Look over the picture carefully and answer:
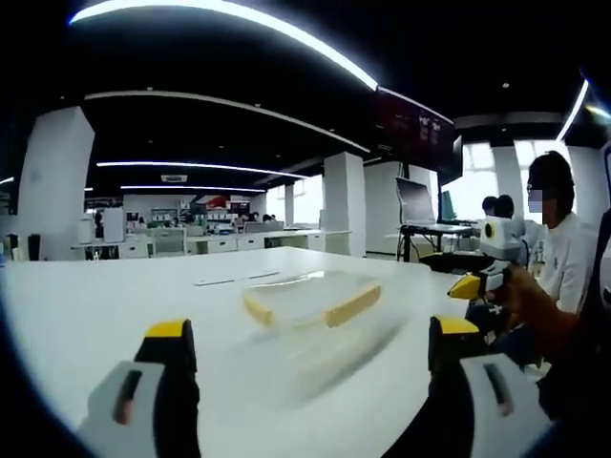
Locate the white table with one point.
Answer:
(86, 315)

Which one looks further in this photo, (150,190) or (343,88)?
(150,190)

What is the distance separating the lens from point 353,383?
0.170 metres

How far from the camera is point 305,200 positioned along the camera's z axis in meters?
6.109

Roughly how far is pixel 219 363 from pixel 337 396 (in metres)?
0.152

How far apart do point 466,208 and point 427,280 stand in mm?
4473

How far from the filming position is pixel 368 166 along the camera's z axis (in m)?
5.391

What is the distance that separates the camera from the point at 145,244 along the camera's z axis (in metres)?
1.759

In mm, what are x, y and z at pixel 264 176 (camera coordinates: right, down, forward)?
(-1460, -1645, 6190)

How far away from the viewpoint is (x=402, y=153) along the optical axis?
87.8cm

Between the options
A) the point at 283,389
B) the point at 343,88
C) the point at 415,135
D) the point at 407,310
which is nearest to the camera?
the point at 283,389

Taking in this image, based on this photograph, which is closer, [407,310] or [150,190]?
[407,310]

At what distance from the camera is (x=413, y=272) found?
2.025 ft

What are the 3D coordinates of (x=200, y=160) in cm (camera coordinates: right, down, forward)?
(-292.9, -180.8, 459.4)

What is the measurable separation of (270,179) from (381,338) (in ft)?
20.972

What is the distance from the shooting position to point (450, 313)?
0.954 feet

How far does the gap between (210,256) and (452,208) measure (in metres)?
1.775

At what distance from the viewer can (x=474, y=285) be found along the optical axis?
18.1 cm
